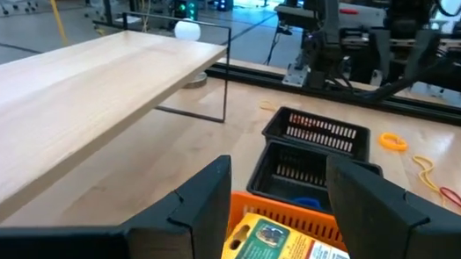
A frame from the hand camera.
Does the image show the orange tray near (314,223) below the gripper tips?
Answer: yes
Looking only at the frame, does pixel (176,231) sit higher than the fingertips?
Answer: no
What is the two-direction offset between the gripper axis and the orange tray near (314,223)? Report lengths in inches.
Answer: 2.1 inches to the right, 5.8 inches down
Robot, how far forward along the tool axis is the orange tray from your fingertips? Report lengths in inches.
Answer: 5.4 inches
